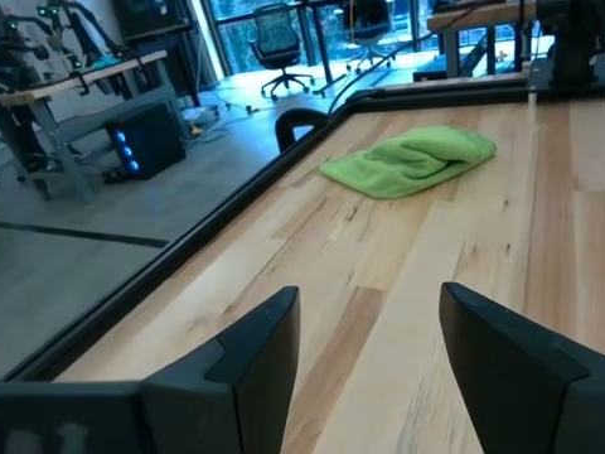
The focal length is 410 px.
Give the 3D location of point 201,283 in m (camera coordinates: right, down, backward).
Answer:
(-0.097, 0.054, -0.401)

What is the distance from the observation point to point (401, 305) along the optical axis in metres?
0.309

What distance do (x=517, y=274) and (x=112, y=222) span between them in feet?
9.449

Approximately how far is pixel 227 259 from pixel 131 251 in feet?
7.045

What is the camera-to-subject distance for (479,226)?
0.371 metres

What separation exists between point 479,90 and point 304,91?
14.084 feet

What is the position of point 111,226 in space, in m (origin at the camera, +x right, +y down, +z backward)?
(-1.251, -0.004, -2.770)

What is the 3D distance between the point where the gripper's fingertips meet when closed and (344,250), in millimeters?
283

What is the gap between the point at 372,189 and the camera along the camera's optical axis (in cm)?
46.5

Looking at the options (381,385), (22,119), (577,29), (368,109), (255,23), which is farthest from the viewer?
(255,23)

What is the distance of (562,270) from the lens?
0.296 m

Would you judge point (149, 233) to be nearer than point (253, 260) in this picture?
No

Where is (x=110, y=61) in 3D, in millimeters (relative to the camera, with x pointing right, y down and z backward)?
(-1544, -1338, -3399)

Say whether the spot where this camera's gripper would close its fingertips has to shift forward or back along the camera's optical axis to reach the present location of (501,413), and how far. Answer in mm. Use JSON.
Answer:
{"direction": "back", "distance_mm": 35}

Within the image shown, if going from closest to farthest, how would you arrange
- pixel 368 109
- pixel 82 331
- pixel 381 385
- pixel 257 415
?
1. pixel 257 415
2. pixel 381 385
3. pixel 82 331
4. pixel 368 109

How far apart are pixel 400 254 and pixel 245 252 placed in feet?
0.532

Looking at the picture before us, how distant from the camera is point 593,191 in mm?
375

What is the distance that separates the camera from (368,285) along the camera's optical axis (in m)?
0.338

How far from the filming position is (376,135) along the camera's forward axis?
645mm

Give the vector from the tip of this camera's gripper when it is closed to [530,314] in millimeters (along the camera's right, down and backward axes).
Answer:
(139, 40, -161)

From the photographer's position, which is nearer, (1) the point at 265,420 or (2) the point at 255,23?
(1) the point at 265,420

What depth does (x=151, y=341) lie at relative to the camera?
34.4 cm

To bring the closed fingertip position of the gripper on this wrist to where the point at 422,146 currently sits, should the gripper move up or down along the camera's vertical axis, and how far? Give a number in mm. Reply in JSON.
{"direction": "up", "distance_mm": 108}

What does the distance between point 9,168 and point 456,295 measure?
18.594 feet

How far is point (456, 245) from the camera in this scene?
13.98 inches

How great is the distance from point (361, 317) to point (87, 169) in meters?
4.003
